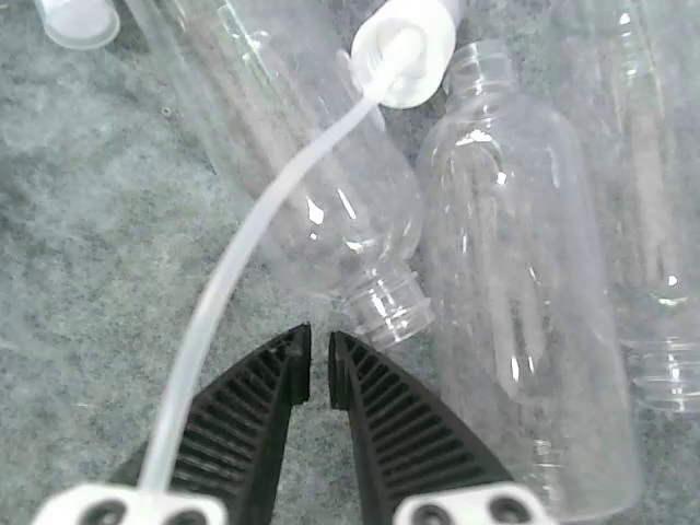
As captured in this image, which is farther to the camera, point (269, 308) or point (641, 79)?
point (641, 79)

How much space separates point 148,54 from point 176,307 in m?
0.08

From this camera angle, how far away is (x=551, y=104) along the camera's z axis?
0.16 meters

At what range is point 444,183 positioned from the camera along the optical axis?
0.512 ft

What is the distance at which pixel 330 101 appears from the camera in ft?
0.50

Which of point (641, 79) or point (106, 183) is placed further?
point (641, 79)

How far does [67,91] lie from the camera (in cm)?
14.3

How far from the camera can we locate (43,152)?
0.459 ft

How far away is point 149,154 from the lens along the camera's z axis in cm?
14.4

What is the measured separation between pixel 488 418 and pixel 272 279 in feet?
0.25

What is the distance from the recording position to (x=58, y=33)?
14.2 centimetres

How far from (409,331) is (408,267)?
20 mm

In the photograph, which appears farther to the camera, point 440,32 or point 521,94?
point 521,94

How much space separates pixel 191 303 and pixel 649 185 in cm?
14.9

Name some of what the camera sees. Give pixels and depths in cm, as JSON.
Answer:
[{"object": "thin tube", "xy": [251, 251], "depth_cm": 14.3}]

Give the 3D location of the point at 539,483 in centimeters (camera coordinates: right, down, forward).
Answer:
(5.1, 6.3, 14.2)

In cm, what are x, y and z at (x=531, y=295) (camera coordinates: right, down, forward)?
(5.3, 1.0, 15.4)

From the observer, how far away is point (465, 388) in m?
0.15
